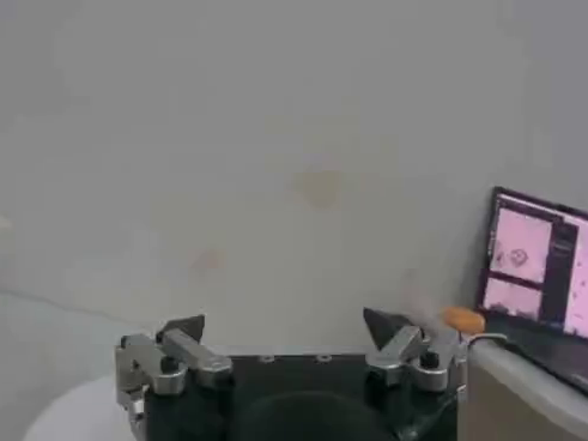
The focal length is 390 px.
So which is further, pixel 107,221 or pixel 53,408?
Pixel 107,221.
How far back from the lens is pixel 258,277, in cm?
68.6cm.
Work out how far pixel 462,52 is from the camera's viewpoint. [cm]
70.1cm.
